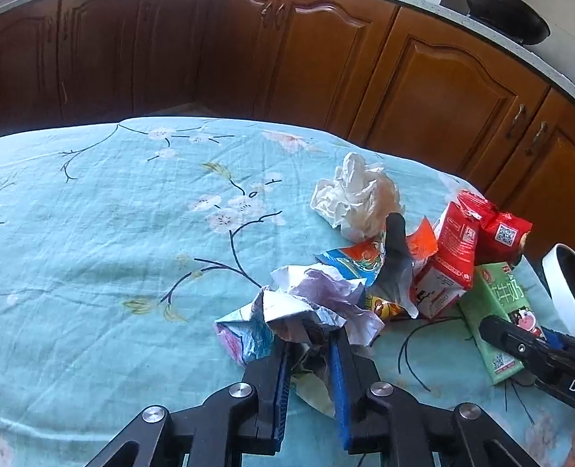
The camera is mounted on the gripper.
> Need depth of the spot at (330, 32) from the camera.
0.766 metres
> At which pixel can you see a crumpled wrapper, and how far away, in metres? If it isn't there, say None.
(305, 306), 0.108 metres
